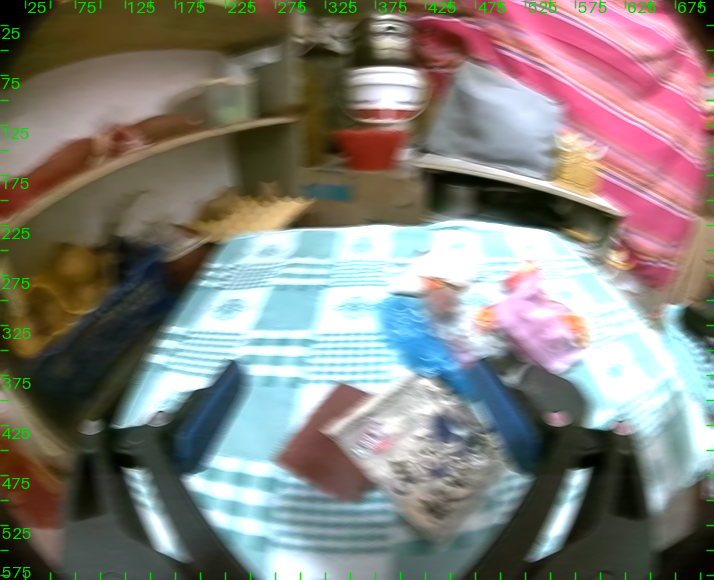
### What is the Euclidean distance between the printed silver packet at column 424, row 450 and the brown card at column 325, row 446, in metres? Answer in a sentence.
I get 0.065m.

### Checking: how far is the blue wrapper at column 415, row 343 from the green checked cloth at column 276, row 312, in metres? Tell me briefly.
Around 0.169m, point to point.

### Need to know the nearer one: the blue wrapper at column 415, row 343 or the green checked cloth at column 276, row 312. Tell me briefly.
the blue wrapper

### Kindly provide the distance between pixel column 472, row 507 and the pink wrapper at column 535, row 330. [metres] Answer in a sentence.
It's about 0.137m.

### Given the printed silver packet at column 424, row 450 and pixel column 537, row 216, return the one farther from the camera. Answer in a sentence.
Pixel column 537, row 216, it's more distant.

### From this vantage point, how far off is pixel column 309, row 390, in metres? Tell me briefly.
Roughly 0.230m.

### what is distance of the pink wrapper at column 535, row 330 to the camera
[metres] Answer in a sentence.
The depth is 0.173m.

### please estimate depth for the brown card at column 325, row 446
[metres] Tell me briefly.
About 0.162m.

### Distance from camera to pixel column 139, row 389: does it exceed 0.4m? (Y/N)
N

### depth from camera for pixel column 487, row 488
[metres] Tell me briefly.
Around 0.143m.

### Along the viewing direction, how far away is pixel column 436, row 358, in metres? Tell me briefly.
Somewhere near 0.215m.

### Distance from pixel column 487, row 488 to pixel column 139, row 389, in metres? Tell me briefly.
About 0.337m.

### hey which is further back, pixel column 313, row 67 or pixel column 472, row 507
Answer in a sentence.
Pixel column 313, row 67, it's more distant.

